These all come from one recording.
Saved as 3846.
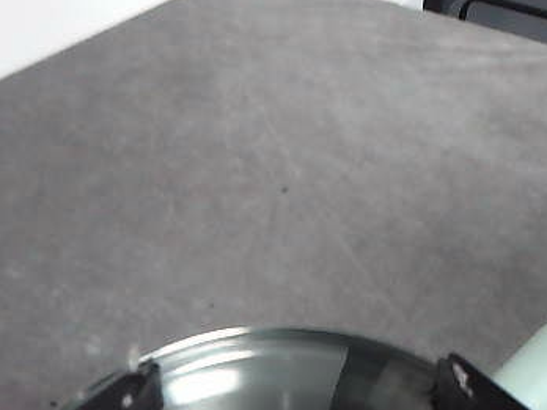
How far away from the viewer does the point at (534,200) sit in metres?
0.529 m

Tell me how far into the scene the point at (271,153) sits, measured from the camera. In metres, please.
0.567 m

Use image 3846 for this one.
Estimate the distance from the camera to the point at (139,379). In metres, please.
0.111 m

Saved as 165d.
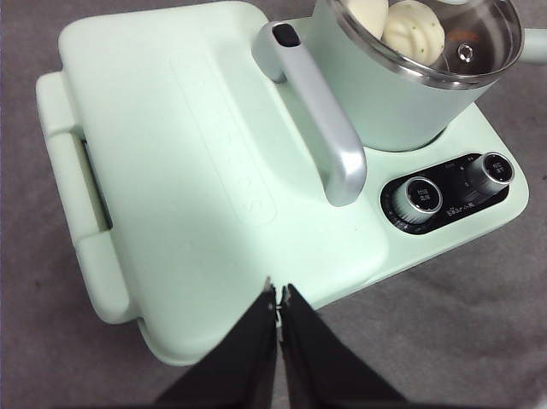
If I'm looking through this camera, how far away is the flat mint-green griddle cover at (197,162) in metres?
0.257 m

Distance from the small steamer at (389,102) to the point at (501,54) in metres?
0.107 m

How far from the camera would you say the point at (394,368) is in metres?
0.319 m

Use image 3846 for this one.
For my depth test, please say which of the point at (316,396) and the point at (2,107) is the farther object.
the point at (2,107)

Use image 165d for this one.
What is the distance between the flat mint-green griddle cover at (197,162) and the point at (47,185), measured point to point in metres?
0.150 m

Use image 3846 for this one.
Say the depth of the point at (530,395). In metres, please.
0.247 m

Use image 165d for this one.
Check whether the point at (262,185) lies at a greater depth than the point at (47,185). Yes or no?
no

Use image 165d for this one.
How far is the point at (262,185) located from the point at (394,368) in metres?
0.190 m

